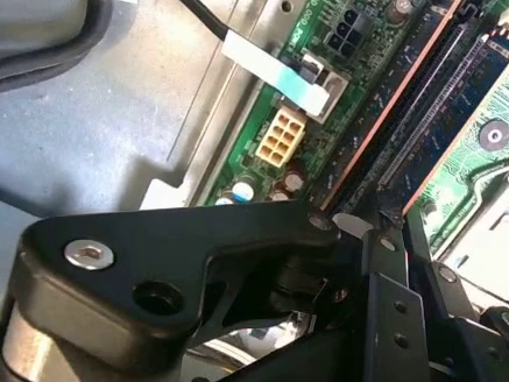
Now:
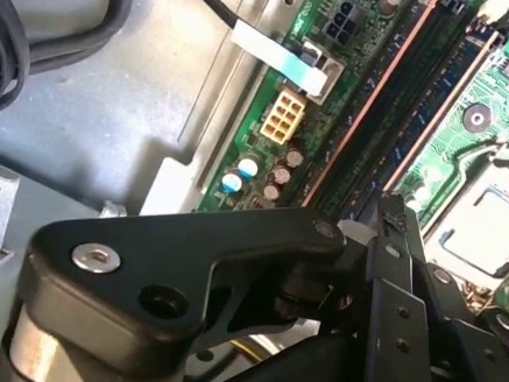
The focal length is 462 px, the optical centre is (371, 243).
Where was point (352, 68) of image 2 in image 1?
[357, 82]
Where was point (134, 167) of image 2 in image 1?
[120, 188]
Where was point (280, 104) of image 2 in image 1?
[277, 123]
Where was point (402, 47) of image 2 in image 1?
[415, 62]
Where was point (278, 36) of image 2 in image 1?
[275, 47]
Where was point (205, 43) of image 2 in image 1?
[194, 55]
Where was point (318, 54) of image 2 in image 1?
[319, 68]
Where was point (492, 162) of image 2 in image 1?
out of view
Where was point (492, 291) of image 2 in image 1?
hidden
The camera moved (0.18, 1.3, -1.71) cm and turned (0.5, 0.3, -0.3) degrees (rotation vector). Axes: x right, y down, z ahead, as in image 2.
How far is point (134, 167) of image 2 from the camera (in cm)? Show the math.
In image 1: (120, 188)
Lens distortion: small
With the camera's turn undone = (120, 188) rotated by (-0.5, -0.3, 0.3) degrees = (117, 191)
Disparity in y = 191 - 167 = 24 px
Pixels from centre = 191 - 243 = -52 px
Depth = (focal length × move down - pixels from centre × move ahead) / disparity = (462 × 1.3 - (-52) × (-1.71)) / 24 = (600.6 - 88.92) / 24 = 511.68 / 24 = 21.3 cm
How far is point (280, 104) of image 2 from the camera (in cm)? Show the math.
In image 1: (277, 123)
Lens distortion: small
With the camera's turn undone = (277, 123) rotated by (-0.5, -0.3, 0.3) degrees = (275, 127)
Disparity in y = 127 - 104 = 23 px
Pixels from centre = 127 - 243 = -116 px
Depth = (focal length × move down - pixels from centre × move ahead) / disparity = (462 × 1.3 - (-116) × (-1.71)) / 23 = (600.6 - 198.36) / 23 = 402.24 / 23 = 17.5 cm
